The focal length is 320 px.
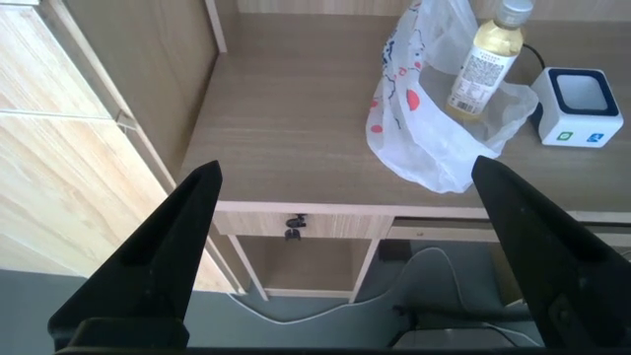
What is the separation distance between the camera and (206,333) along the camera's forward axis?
3.335 feet

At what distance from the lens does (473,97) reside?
1.628 ft

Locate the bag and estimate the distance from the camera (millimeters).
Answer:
[433,138], 411 millimeters

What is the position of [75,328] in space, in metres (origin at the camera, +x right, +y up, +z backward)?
(-0.047, -0.029, -0.066)

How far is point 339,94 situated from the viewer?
56.2 centimetres

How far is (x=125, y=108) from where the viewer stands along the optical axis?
0.383 m

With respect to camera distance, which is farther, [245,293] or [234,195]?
[245,293]

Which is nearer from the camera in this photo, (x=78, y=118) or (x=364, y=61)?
(x=78, y=118)

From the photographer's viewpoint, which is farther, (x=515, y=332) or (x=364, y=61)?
(x=515, y=332)

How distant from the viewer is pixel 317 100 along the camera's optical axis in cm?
55.4

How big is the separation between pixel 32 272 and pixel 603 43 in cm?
175.6

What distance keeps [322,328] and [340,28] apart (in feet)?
2.773

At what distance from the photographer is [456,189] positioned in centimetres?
42.8

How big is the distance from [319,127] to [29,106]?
364mm

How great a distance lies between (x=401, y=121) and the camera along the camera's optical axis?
1.481 feet

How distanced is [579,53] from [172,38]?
0.752 meters

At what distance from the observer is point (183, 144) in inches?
20.69

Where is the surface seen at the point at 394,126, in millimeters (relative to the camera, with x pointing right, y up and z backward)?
(116, 83, -454)
